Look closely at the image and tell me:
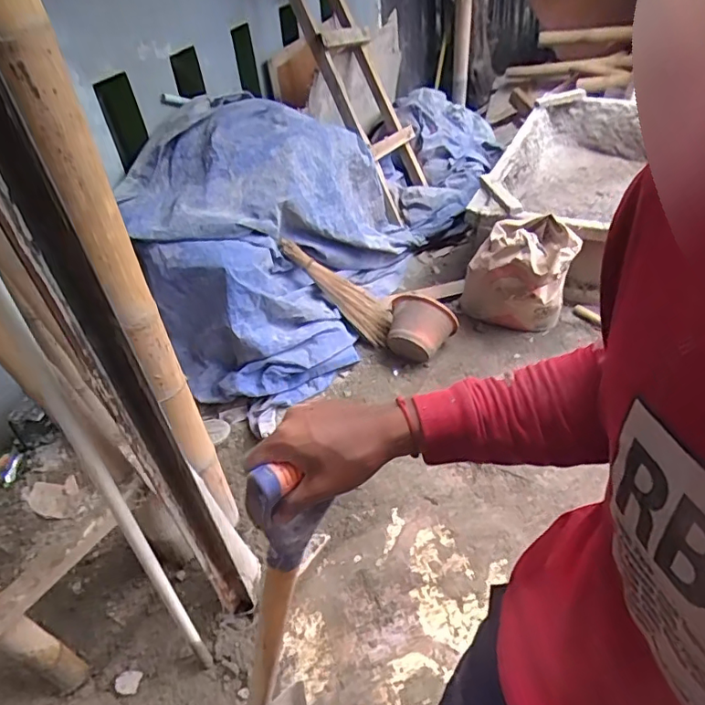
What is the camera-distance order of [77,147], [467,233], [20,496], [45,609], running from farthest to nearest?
[467,233] → [20,496] → [45,609] → [77,147]

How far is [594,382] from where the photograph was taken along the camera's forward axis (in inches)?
17.69

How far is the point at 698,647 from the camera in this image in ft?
0.746

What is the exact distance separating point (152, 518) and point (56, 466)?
0.530m

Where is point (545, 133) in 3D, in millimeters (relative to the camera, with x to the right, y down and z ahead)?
(815, -923, 2225)

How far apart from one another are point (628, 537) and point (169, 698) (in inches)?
48.71

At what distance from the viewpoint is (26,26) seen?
60.5 centimetres

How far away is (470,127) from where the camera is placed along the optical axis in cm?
243.2

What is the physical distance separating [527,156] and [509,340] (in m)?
0.796

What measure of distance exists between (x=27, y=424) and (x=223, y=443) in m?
0.536

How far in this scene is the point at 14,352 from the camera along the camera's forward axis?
0.983m

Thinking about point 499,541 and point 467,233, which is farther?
point 467,233

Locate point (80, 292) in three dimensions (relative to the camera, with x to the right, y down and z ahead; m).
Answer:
(-0.313, -0.069, 0.608)

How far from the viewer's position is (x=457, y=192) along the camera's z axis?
2091 mm

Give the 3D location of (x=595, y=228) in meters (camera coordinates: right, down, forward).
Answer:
(0.763, -0.388, 1.652)

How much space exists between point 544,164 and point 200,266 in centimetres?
159.3

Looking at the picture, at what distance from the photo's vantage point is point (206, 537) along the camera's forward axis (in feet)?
3.415

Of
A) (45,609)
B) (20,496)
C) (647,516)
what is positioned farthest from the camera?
(20,496)

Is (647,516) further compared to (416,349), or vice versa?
(416,349)

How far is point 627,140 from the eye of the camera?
88.29 inches

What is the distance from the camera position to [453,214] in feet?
6.825

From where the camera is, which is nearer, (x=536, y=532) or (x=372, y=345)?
(x=536, y=532)

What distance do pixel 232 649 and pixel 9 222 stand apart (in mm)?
1061
